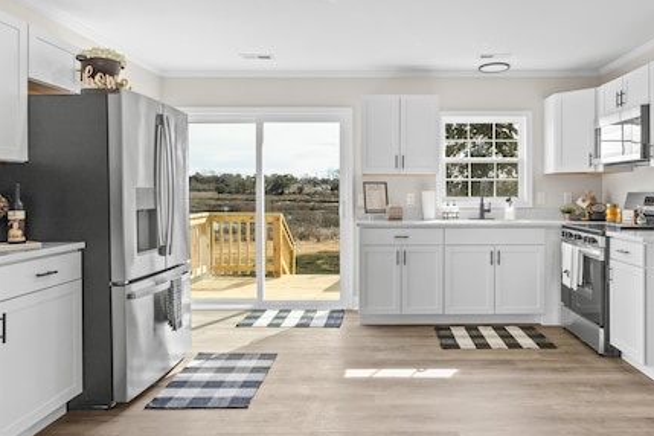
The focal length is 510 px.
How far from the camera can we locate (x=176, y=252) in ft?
12.0

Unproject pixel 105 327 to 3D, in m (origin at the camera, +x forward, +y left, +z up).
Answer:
(3.09, 1.24, -0.62)

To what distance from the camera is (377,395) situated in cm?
315

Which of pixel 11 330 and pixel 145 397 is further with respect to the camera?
pixel 145 397

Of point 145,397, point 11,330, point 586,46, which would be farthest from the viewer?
point 586,46

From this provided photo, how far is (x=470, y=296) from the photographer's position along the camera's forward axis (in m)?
4.66

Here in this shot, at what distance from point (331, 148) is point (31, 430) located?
3.51 metres

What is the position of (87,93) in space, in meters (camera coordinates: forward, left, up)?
(3.17, 1.40, 0.74)

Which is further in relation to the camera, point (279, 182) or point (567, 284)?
point (279, 182)

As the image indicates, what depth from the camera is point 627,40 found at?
3.99 metres

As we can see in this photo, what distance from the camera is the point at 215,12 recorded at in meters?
3.70

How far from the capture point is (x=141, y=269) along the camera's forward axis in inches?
127

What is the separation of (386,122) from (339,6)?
5.57 feet

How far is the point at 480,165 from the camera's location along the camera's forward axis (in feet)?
17.4

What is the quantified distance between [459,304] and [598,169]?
6.01 feet

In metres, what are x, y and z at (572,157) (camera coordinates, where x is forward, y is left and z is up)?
(4.68, -2.38, 0.58)

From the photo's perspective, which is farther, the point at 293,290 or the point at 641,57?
the point at 293,290

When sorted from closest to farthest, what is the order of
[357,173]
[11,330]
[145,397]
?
[11,330], [145,397], [357,173]

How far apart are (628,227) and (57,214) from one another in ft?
13.0

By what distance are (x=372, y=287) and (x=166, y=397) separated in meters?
2.10

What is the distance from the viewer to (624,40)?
3989 millimetres

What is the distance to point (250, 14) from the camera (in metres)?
3.69

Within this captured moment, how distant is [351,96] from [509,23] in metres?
2.00
